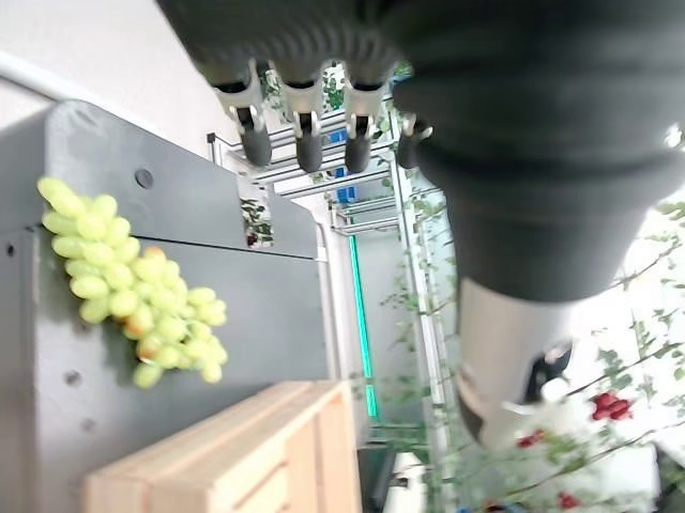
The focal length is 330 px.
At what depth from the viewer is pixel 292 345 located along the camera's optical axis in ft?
2.41

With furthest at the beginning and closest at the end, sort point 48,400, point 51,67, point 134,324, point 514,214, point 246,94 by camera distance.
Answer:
point 51,67, point 134,324, point 48,400, point 246,94, point 514,214

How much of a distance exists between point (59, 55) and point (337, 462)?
4.311 feet

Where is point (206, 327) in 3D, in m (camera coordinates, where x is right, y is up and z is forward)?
(-0.179, -0.066, 0.421)

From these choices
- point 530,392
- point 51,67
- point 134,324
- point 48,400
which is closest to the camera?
point 530,392

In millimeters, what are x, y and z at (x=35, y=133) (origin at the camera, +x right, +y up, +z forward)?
(-293, 134, 310)

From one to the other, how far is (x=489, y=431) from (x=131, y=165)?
46.6 centimetres

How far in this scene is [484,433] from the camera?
3.93 inches

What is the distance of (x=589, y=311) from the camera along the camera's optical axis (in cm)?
7.3

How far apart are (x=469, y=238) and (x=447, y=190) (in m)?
0.01

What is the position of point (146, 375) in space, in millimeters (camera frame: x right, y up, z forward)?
(-220, -109, 365)

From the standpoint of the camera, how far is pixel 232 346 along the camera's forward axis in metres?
0.53

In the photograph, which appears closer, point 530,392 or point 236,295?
point 530,392

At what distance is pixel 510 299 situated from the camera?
2.90 inches

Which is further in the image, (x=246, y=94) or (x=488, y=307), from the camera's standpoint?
(x=246, y=94)

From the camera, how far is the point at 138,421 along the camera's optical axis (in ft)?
1.18

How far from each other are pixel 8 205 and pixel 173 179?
0.667ft

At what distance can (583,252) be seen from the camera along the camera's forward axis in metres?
0.06

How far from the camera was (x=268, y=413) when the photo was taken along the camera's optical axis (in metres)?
0.45

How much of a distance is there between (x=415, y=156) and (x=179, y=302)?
371mm

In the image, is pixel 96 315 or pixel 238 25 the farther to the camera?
pixel 96 315

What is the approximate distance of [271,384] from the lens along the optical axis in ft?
2.04
